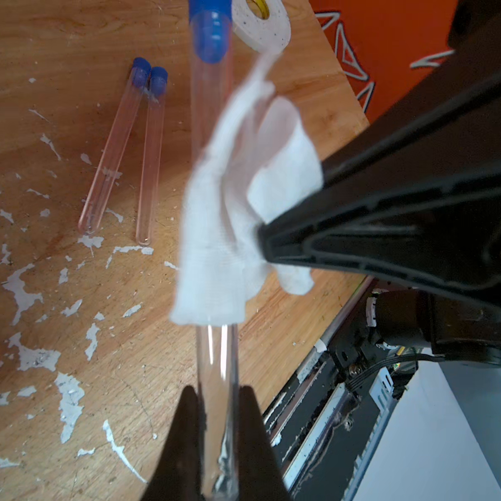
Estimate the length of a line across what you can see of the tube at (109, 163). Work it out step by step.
Actual size: about 16.3 cm
Endpoints: (85, 234), (145, 59)
Size in the image = sqrt((145 - 85)^2 + (234 - 59)^2) = 185 px
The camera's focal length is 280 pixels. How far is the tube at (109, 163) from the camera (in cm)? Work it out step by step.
Distance from the camera = focal length * actual size / size in the image = 280 * 16.3 / 185 = 24.7 cm
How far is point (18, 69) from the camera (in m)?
0.211
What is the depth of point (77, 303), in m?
0.197
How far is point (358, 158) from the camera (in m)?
0.074
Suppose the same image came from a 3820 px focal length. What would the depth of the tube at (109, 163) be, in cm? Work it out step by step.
Distance from the camera = focal length * actual size / size in the image = 3820 * 16.3 / 185 = 336.6 cm
